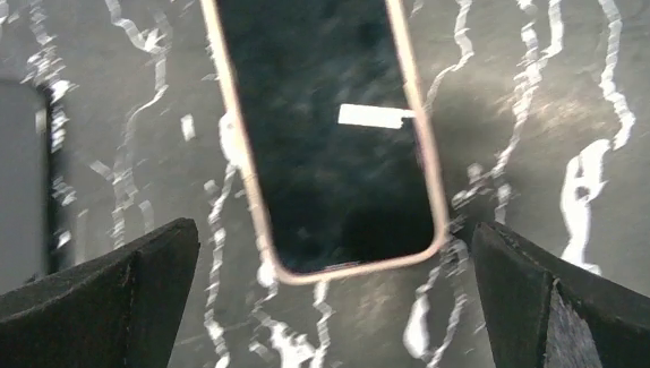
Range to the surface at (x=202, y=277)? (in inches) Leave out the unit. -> 9.0
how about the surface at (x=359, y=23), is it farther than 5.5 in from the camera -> Yep.
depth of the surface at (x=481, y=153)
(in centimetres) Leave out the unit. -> 19.2
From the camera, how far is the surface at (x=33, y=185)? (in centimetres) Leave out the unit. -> 23.8
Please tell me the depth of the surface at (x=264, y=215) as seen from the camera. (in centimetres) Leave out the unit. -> 20.5
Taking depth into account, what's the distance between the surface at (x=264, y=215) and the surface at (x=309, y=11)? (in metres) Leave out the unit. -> 0.084
